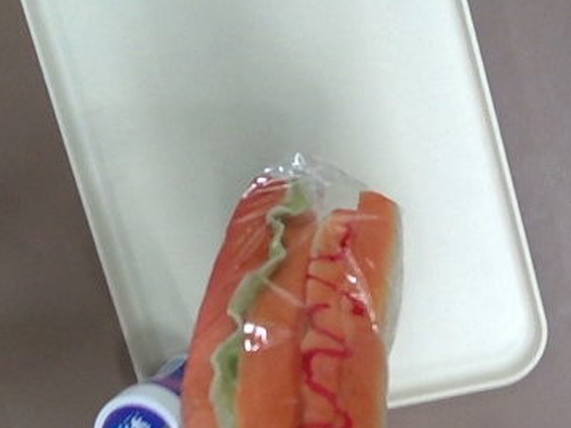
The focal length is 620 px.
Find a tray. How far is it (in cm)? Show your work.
Pixel: (234, 13)
Edges: (76, 174), (483, 72)
Apparent size = sqrt((483 - 76)^2 + (174 - 72)^2) = 420 px
Actual size: about 26.7 cm
Distance = focal length * actual size / apparent size = 620 * 26.7 / 420 = 39.4 cm
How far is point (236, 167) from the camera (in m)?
0.394
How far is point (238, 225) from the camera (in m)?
0.175
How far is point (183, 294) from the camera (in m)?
0.412
